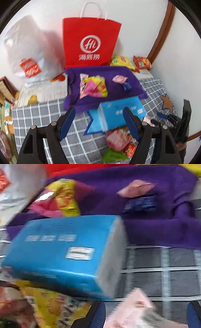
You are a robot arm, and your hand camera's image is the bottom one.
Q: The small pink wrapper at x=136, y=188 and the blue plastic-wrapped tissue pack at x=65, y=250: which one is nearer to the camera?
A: The blue plastic-wrapped tissue pack
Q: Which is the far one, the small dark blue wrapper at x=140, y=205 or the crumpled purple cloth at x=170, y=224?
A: The small dark blue wrapper
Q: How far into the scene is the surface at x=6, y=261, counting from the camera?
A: 21.1 cm
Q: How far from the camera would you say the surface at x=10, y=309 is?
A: 16.1 cm
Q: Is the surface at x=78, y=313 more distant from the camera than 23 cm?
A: No
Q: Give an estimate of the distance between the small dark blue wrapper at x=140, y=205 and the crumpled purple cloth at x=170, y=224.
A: 7.9 cm
